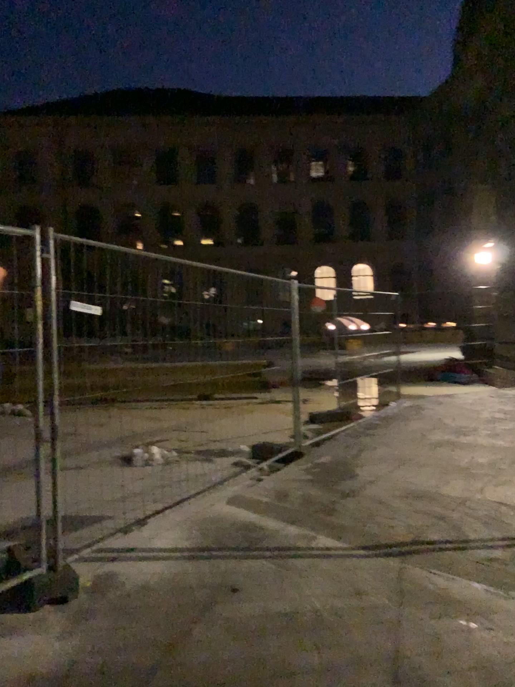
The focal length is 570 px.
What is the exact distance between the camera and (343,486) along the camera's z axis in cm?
488

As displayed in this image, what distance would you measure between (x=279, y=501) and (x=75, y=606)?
199 cm

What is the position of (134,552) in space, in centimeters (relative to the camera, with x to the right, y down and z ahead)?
(-77, 136, 359)

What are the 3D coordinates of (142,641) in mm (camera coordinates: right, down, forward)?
(-522, 1396, 2615)

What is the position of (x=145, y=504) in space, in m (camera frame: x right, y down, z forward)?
(-0.74, 1.12, 3.81)

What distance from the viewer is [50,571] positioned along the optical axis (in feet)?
9.82

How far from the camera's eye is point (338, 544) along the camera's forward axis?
3.74 m

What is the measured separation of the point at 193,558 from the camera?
354 cm

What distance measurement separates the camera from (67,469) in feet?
10.4

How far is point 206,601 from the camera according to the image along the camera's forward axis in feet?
9.83

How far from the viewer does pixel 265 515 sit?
430 centimetres

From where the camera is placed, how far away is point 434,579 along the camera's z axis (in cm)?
320

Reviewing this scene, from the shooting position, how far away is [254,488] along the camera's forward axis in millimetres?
4832

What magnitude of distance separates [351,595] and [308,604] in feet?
0.81
